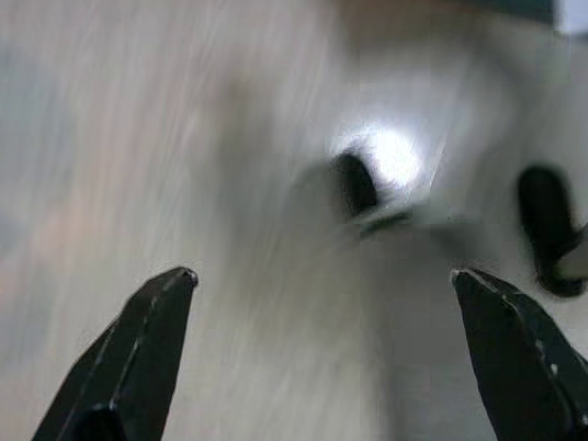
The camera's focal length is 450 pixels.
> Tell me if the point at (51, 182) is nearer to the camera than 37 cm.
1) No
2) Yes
1
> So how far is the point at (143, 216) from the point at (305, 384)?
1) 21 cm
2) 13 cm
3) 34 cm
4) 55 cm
3
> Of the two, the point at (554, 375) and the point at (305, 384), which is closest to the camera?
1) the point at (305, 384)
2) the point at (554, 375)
2
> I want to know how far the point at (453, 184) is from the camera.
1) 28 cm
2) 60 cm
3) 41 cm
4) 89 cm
2
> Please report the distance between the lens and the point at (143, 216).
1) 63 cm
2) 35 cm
1
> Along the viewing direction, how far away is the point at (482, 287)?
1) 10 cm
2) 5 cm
1
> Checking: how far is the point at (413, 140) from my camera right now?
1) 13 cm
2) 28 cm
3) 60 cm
3
